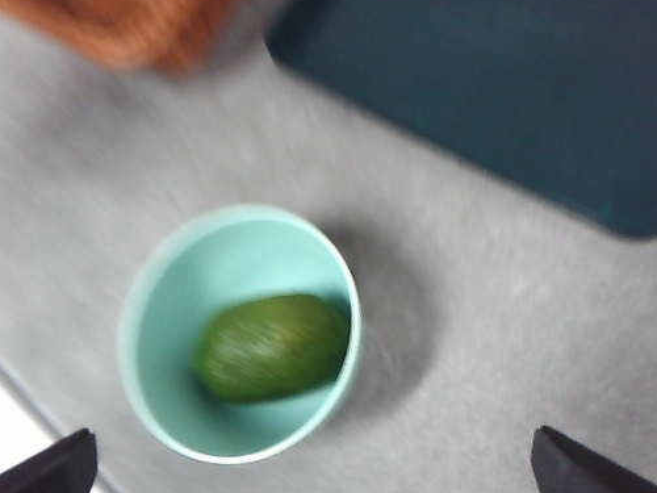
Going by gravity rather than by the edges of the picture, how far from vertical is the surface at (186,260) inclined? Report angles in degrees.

26 degrees

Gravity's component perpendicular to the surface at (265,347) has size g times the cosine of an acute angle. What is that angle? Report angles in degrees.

15 degrees

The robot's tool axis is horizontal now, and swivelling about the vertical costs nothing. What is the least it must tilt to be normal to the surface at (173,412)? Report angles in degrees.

19 degrees

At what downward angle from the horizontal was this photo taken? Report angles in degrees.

62 degrees

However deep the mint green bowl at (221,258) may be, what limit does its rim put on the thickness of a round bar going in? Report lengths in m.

0.108 m

